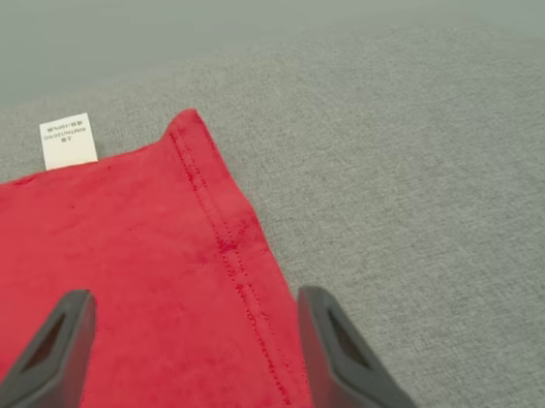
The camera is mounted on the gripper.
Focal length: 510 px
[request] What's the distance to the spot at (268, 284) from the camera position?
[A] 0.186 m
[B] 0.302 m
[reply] [A]
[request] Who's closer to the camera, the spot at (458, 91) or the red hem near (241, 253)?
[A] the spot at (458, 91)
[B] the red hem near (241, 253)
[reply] [B]
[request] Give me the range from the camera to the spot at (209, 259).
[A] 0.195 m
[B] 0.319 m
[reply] [A]
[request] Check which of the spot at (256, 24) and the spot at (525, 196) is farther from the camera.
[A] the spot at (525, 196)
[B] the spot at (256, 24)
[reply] [B]
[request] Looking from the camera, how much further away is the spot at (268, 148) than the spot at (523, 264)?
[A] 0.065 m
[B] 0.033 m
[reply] [A]
